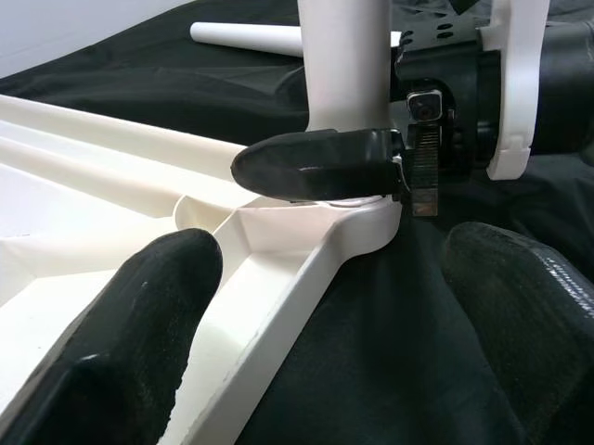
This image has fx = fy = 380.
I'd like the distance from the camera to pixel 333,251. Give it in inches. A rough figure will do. The camera is 6 inches from pixel 333,251.
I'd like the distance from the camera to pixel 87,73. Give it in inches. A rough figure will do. The camera is 16 inches from pixel 87,73.
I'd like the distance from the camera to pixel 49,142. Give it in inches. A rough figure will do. The camera is 10 inches from pixel 49,142.
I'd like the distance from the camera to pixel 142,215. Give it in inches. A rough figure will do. The camera is 8 inches from pixel 142,215.
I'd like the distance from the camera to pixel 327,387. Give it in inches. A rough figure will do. The camera is 5 inches from pixel 327,387.
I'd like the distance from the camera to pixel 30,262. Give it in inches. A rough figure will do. The camera is 7 inches from pixel 30,262.
